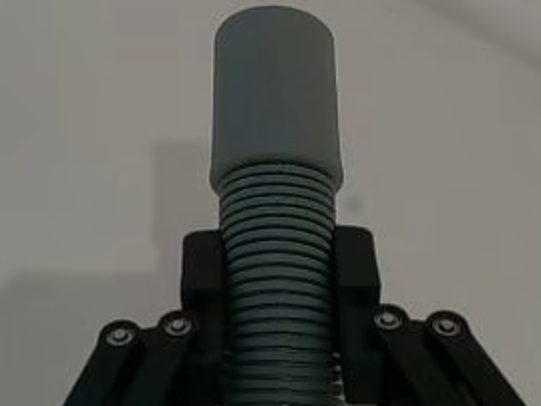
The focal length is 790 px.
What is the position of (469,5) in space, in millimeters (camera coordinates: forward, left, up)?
(369, -93, 93)

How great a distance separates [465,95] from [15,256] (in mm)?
192

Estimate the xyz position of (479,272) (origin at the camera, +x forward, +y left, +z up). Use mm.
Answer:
(275, -71, -23)

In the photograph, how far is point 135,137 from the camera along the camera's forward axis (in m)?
0.28

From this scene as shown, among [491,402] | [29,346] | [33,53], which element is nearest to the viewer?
[491,402]

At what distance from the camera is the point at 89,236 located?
0.25 m

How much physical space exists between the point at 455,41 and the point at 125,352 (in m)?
0.25

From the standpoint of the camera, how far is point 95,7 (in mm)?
311

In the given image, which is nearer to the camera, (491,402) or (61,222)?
(491,402)

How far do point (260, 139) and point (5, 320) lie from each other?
10.5 centimetres

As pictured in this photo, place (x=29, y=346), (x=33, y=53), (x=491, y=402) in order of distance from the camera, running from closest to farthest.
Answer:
1. (x=491, y=402)
2. (x=29, y=346)
3. (x=33, y=53)

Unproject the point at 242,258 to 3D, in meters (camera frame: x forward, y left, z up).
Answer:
(0.160, 0.006, -0.011)

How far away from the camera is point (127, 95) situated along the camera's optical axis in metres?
0.29

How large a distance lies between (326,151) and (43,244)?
11.3 centimetres

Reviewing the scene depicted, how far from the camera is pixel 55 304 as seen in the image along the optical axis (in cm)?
23.2

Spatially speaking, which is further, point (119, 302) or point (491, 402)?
point (119, 302)

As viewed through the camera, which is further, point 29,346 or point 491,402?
point 29,346

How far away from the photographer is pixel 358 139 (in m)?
0.30

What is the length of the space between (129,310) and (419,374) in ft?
0.38

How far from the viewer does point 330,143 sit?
17.1 cm

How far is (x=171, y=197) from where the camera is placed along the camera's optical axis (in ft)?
0.87

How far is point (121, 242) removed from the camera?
0.25m
